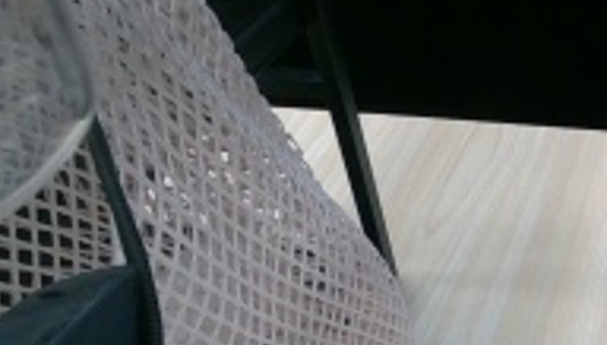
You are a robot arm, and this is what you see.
**Question:** Distance of point [425, 131] from the lens in inches?
**Answer:** 21.0 inches

**Question:** What's the camera depth reading for point [459, 140] in inches?
**Answer:** 20.2 inches

**Question:** For point [501, 216] and point [542, 314], whose distance to the camera is larger?
**Answer:** point [501, 216]

**Question:** Need to know if point [425, 213] is further from the camera than point [526, 299]. Write 1 for yes and 0 for no.
**Answer:** 1

**Question:** In the actual world, point [425, 213] is how far from point [501, 216] in inches?
**Answer:** 2.0 inches

**Question:** So how far is point [459, 248] from point [526, 299] in inches?
**Answer:** 2.4 inches

**Question:** Find out if point [459, 248] is farther than 30 inches from the camera
Write 1 for yes and 0 for no.
**Answer:** 0

